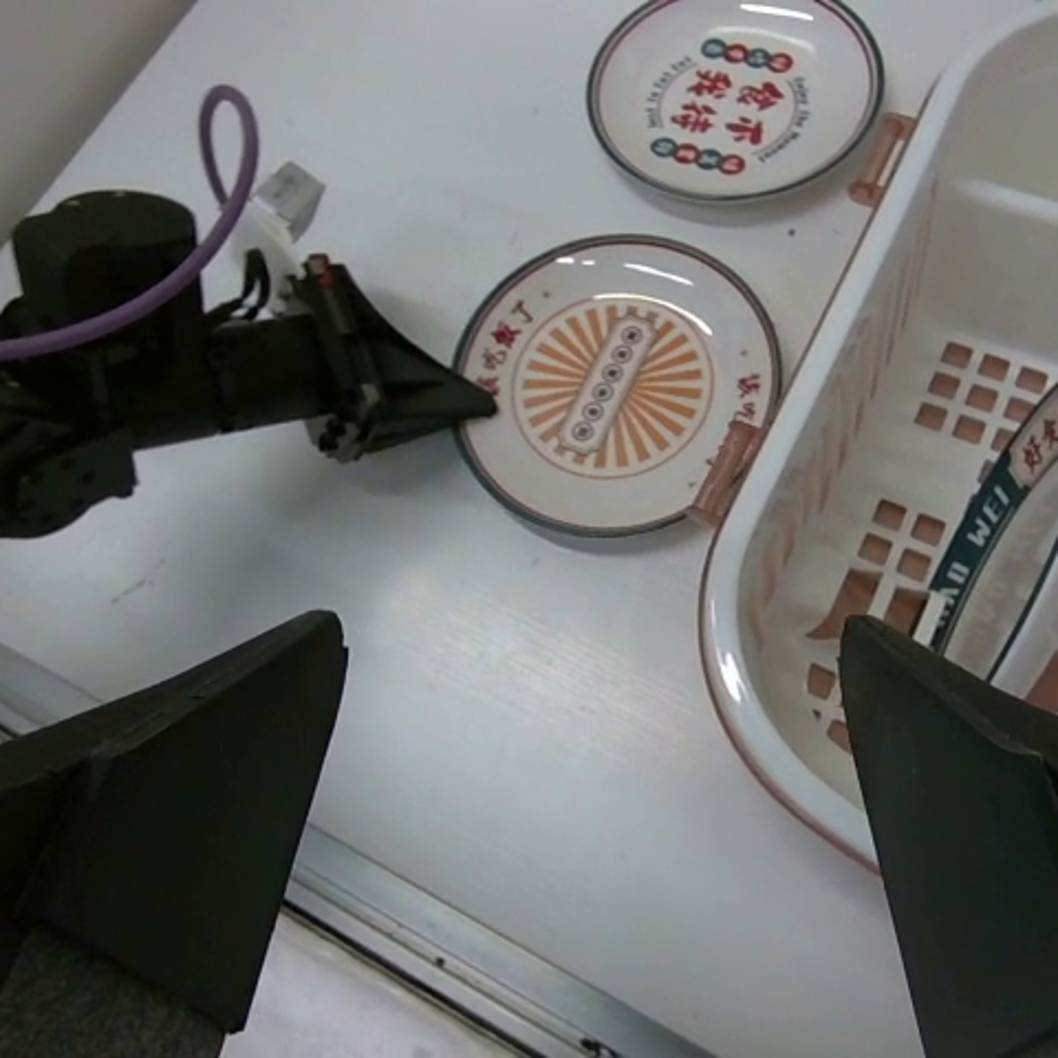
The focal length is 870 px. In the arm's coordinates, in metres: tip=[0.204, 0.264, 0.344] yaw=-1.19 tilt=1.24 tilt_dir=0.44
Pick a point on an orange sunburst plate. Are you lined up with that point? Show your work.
Orange sunburst plate: pixel (613, 386)
Spot straight below the gripper: (711, 784)
Gap right in the picture ≈ -0.053 m
Gap up in the picture ≈ 0.233 m
Picture right, in the arm's axes = (cos(yaw), sin(yaw)) = (cos(-1.19), sin(-1.19)) = (0.372, -0.928)
Picture up, in the arm's axes = (-sin(yaw), cos(yaw)) = (0.928, 0.372)
Move = gap right · picture right + gap up · picture up = -0.053 · (0.372, -0.928) + 0.233 · (0.928, 0.372) = (0.197, 0.136) m
Goal = tip + move = (0.204, 0.264) + (0.197, 0.136) = (0.401, 0.400) m
Length of the move = √(0.197² + 0.136²) = 0.239 m
Lined up (within 0.02 m)? 0.239 ≥ 0.02, so no
